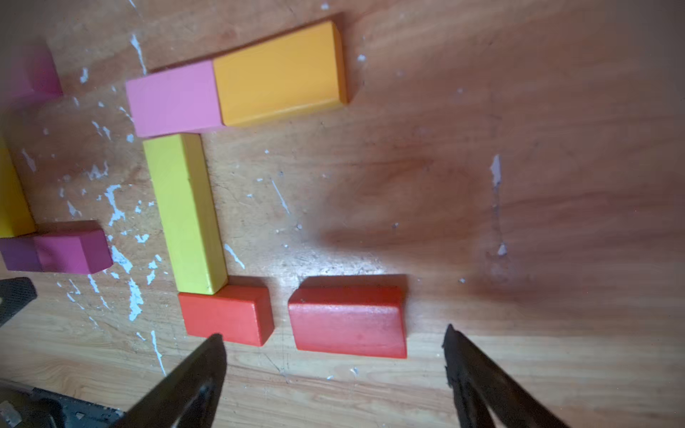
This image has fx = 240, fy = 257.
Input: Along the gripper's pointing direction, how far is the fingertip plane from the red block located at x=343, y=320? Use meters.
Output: 0.026 m
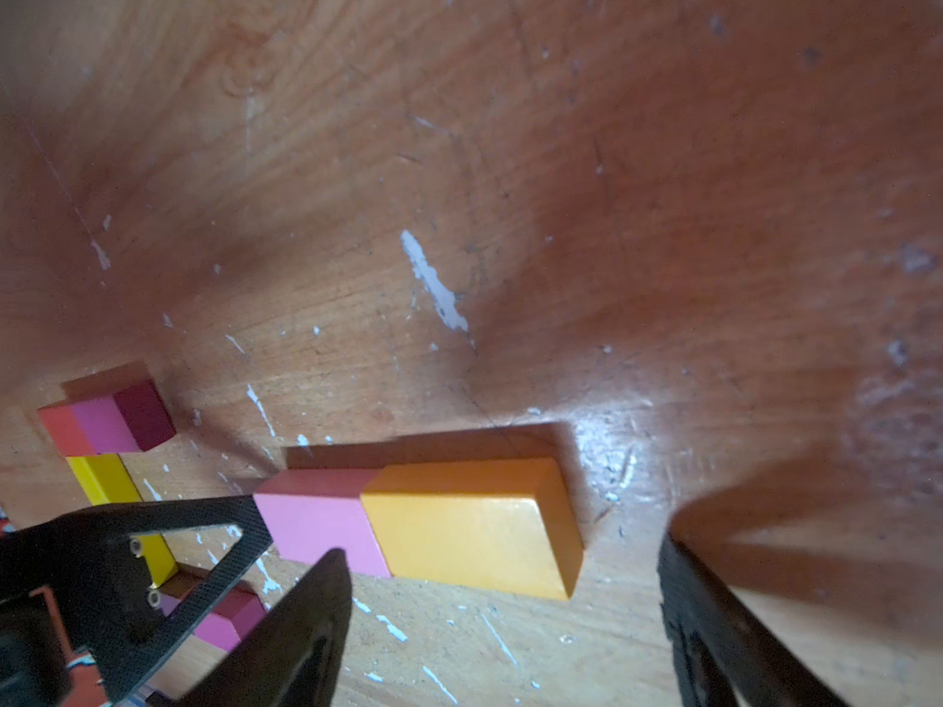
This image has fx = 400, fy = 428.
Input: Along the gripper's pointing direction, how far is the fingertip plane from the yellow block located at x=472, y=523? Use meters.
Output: 0.010 m
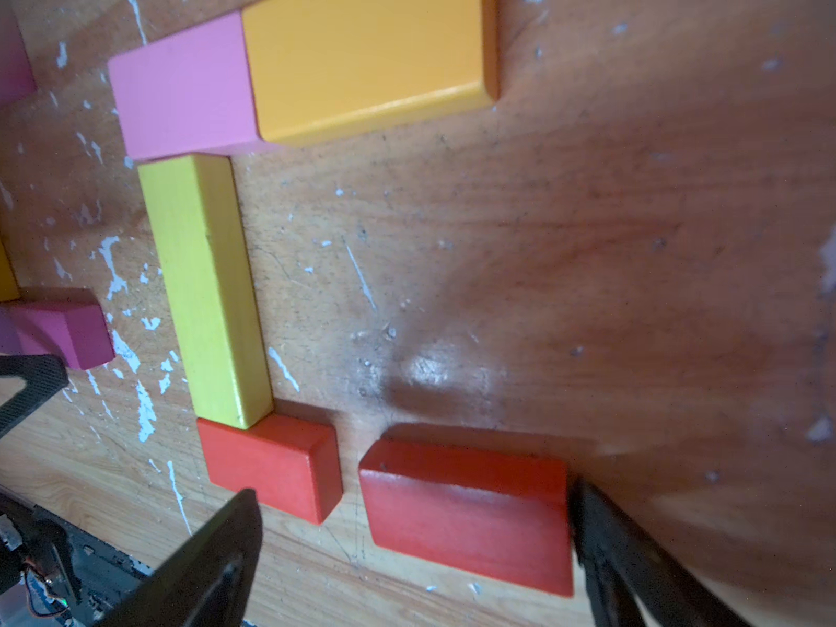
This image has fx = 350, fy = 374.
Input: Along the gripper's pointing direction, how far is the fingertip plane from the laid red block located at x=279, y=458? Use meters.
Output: 0.028 m
